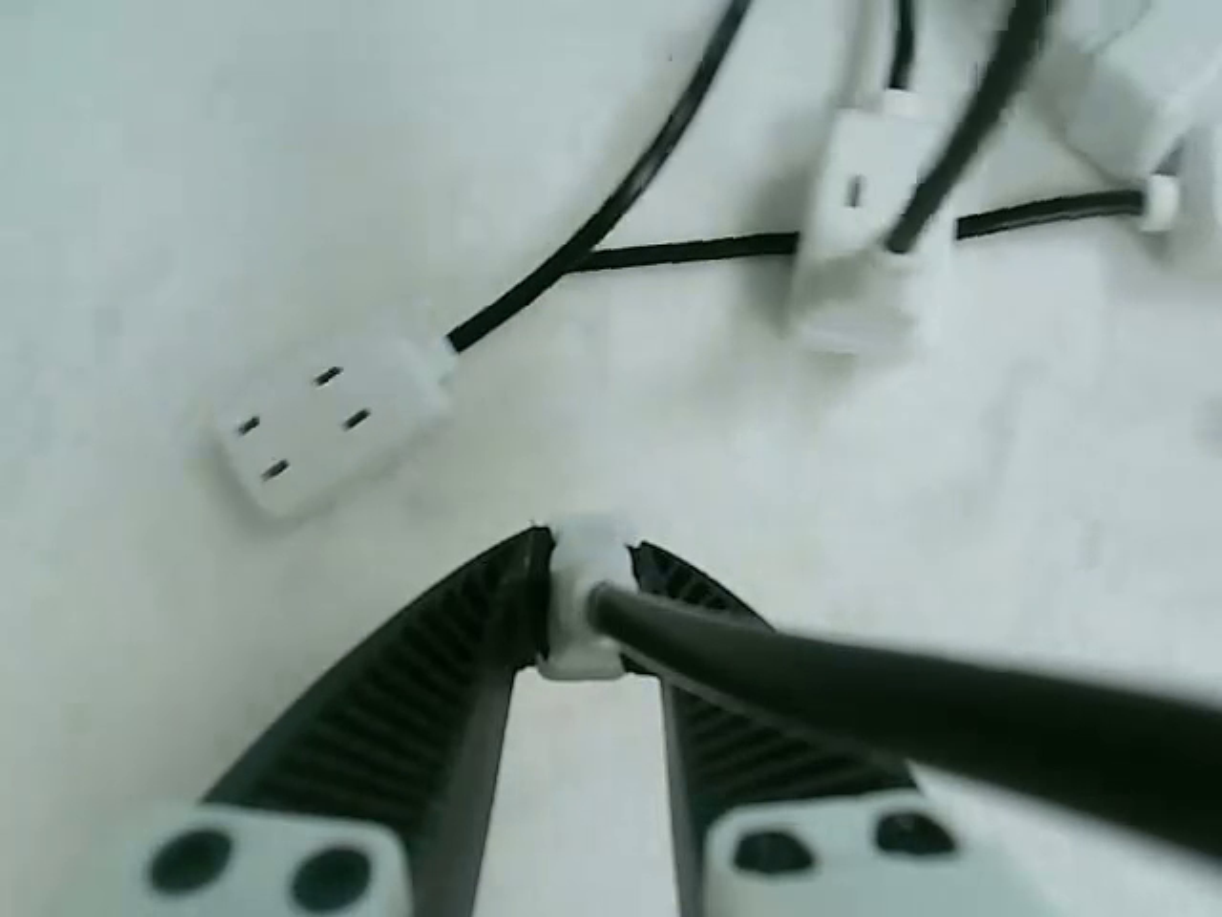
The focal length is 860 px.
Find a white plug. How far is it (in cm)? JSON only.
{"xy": [319, 421], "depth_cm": 21.6}
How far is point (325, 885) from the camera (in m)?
0.073
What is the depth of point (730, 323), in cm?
20.7
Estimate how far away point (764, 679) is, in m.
0.068
